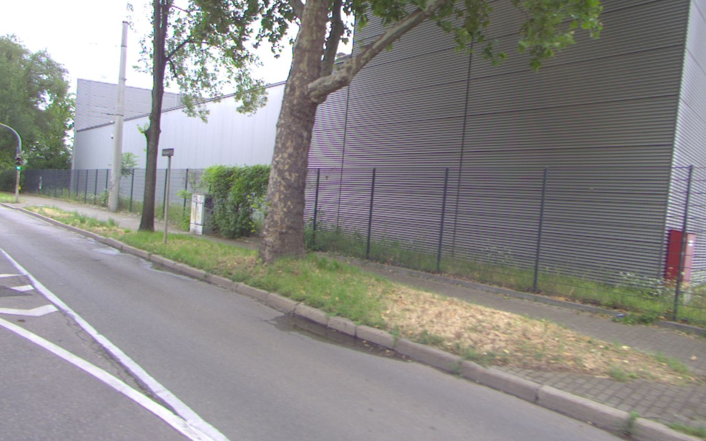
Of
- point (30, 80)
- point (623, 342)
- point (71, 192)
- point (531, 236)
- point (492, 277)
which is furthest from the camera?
point (30, 80)

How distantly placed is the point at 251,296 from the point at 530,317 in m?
4.91

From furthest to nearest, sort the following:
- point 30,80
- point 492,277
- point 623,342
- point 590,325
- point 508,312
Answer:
point 30,80 → point 492,277 → point 508,312 → point 590,325 → point 623,342

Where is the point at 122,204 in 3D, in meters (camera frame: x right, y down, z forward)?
(-14.19, -0.90, 29.35)

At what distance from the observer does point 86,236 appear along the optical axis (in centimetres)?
1690

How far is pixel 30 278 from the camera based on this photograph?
320 inches

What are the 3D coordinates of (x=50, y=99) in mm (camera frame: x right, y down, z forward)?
(-38420, -14775, 61133)

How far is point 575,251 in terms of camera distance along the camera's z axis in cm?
1158

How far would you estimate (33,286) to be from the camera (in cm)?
758

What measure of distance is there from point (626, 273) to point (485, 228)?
3.89 m

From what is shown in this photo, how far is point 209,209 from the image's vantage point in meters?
19.3

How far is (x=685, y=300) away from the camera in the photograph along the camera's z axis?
9.00 meters

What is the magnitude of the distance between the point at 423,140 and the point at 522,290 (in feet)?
23.5

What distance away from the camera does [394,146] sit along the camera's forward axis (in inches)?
647

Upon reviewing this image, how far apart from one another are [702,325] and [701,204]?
21.7ft

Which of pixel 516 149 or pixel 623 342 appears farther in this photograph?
pixel 516 149

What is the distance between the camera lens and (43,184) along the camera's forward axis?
46486 mm

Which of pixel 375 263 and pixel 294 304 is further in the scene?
pixel 375 263

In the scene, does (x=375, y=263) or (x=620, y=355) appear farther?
(x=375, y=263)

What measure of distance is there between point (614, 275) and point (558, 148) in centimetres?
342

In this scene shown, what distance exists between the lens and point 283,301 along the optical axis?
7.83 m

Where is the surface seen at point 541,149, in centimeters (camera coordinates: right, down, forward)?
(513, -185, 1245)

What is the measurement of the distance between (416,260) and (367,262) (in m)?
1.46
